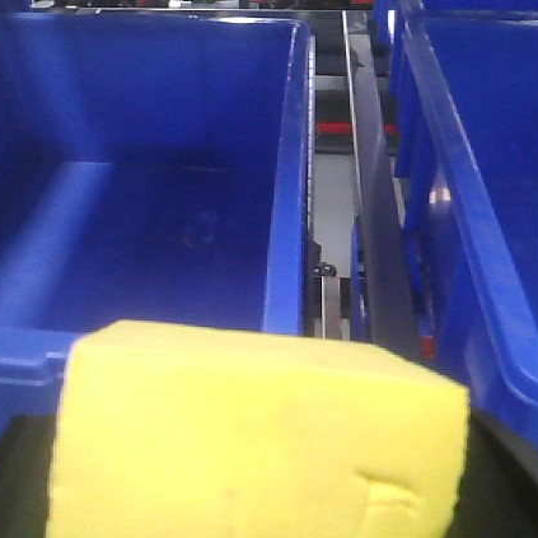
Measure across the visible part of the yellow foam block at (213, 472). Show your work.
Actual span ≈ 5.4 cm
Endpoints: (51, 462), (458, 489)
Span in the image = √((458 - 51)² + (489 - 462)²) = 408 px
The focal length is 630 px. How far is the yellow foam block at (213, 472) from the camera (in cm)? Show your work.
Depth = focal length × actual span / span in the image = 630 × 5.4 / 408 = 8.3 cm
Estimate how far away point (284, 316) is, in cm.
31.9
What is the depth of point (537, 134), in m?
0.672
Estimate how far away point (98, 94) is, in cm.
68.9
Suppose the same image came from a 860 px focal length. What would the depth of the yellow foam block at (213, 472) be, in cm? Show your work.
Depth = focal length × actual span / span in the image = 860 × 5.4 / 408 = 11.4 cm
